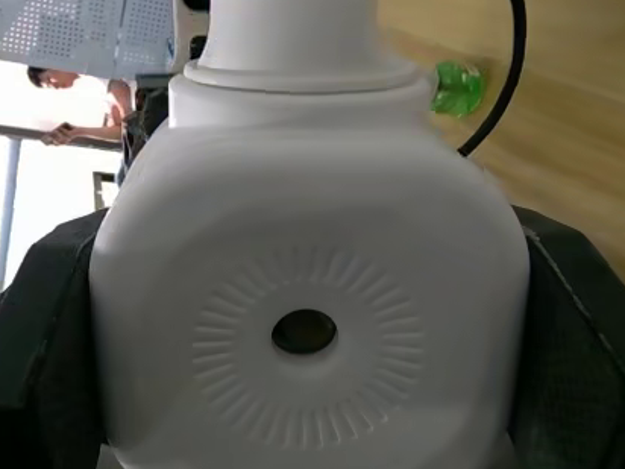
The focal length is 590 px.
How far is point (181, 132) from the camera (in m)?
0.078
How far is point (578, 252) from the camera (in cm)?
7.5
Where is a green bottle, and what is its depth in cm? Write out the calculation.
Pixel: (458, 97)
Edge pixels: (455, 115), (462, 63)
Span in the image = sqrt((462 - 455)^2 + (115 - 63)^2) = 52 px
True span: about 4.4 cm
Distance = focal length * true span / span in the image = 590 * 4.4 / 52 = 49.9 cm
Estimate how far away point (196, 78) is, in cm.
7.8
